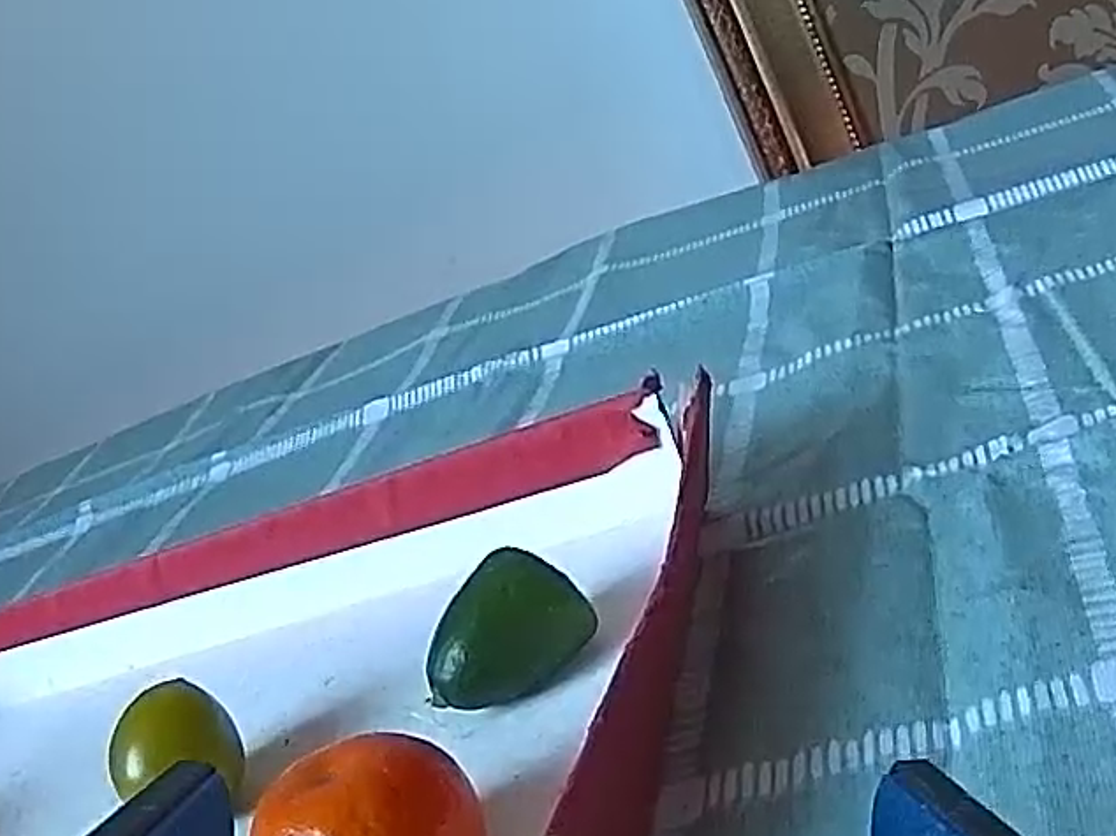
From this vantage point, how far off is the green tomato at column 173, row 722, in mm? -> Roughly 278 millimetres.
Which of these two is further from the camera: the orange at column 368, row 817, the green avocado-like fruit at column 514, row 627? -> The green avocado-like fruit.
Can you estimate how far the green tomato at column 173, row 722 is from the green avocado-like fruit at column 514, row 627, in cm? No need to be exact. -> Roughly 8 centimetres.
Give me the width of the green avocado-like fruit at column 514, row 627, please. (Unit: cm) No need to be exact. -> Roughly 4 centimetres.
